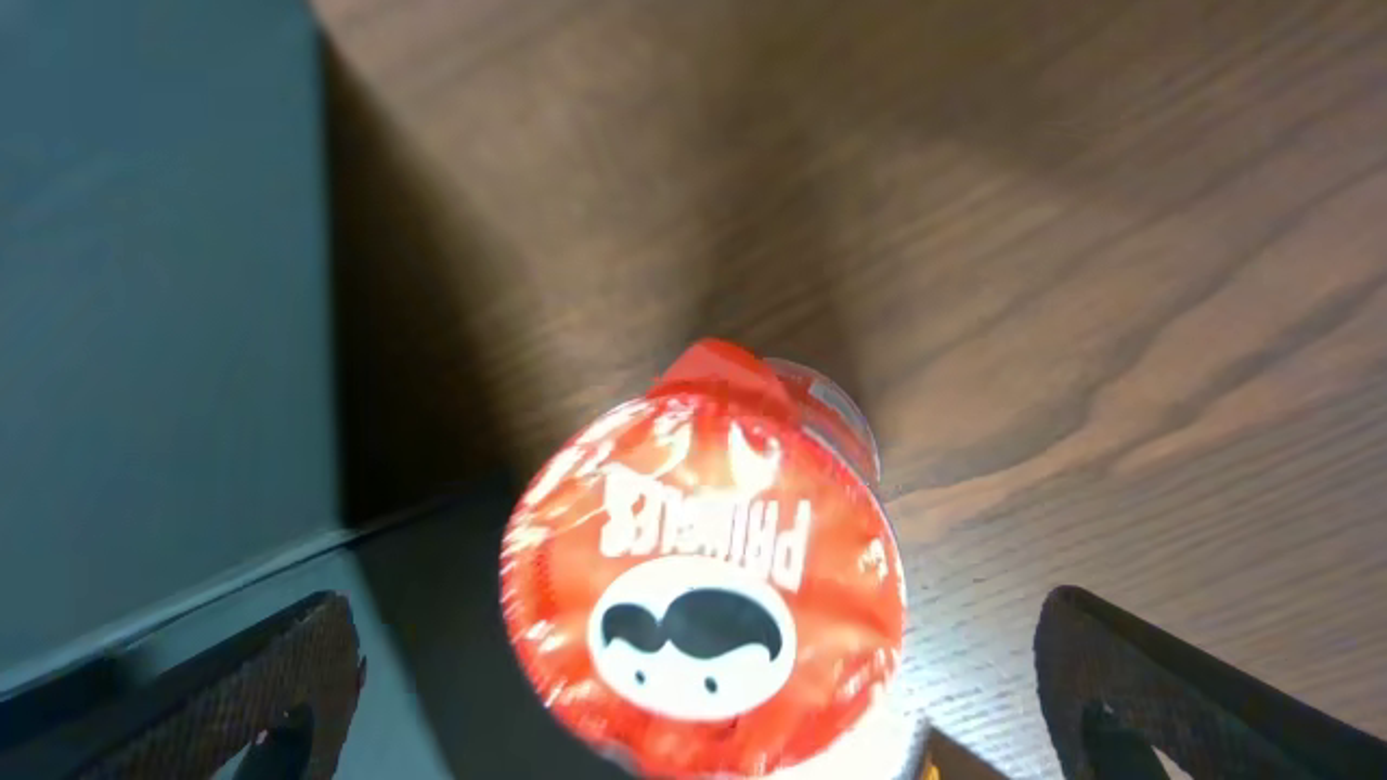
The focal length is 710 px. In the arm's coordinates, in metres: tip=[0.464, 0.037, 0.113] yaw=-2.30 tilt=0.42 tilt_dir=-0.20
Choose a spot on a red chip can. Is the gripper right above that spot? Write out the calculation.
Red chip can: pixel (705, 573)
Where the gripper would land: (725, 572)
Gap right in the image ≈ -0.004 m
Gap up in the image ≈ -0.001 m
Image right, in the arm's axes = (cos(yaw), sin(yaw)) = (cos(-2.30), sin(-2.30)) = (-0.666, -0.746)
Image up, in the arm's axes = (-sin(yaw), cos(yaw)) = (0.746, -0.666)
Move = gap right * image right + gap up * image up = -0.004 * (-0.666, -0.746) + (-0.001) * (0.746, -0.666) = (0.002, 0.004) m
Goal = tip + move = (0.464, 0.037) + (0.002, 0.004) = (0.466, 0.041) m
Length of the move = sqrt(0.002^2 + 0.004^2) = 0.004 m
Lined up (within 0.02 m)? 0.004 < 0.02, so yes
